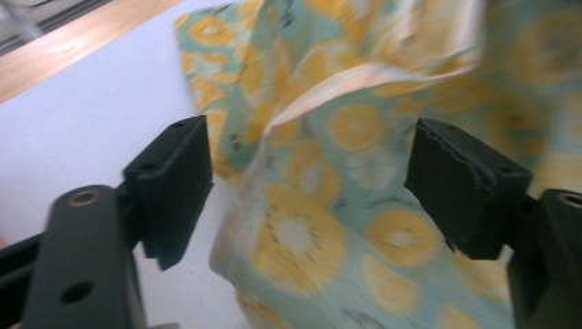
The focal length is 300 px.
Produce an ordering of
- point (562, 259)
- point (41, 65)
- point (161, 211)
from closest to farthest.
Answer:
1. point (562, 259)
2. point (161, 211)
3. point (41, 65)

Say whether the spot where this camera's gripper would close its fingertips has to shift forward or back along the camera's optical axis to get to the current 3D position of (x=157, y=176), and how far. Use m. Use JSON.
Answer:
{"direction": "back", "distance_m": 0.033}

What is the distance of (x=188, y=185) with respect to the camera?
0.09 metres

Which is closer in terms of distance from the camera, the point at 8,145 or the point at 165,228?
the point at 165,228

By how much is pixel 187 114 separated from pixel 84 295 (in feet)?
0.81

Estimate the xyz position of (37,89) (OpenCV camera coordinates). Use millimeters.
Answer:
(-248, -73, 289)

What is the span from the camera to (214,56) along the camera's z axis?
11.44 inches

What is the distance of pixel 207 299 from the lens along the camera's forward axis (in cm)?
19.9

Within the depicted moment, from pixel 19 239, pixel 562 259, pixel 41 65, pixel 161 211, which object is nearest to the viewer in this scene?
pixel 562 259

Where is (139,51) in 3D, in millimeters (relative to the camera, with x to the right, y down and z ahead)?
(-165, -124, 323)

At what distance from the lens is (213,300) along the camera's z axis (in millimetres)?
199

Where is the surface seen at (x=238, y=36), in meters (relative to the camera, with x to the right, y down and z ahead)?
(-0.055, -0.133, 0.306)

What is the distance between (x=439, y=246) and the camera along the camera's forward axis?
0.21m

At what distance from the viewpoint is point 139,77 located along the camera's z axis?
30.2cm

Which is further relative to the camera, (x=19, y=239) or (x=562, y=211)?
(x=19, y=239)

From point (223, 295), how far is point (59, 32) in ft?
1.23

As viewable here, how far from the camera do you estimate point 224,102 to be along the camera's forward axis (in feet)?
0.89

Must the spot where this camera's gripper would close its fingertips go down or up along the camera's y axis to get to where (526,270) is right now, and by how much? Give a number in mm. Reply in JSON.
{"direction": "down", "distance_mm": 29}

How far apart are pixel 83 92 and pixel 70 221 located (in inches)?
11.27

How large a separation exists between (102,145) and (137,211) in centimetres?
22.3

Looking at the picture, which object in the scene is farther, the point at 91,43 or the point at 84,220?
the point at 91,43

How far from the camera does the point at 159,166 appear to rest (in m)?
0.08

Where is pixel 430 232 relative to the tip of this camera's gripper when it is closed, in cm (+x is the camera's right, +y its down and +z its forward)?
(9.4, 5.3, 10.4)

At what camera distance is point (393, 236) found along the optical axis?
0.699 ft

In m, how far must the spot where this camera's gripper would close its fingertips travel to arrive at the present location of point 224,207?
0.14

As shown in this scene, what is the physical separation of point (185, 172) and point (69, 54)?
356mm
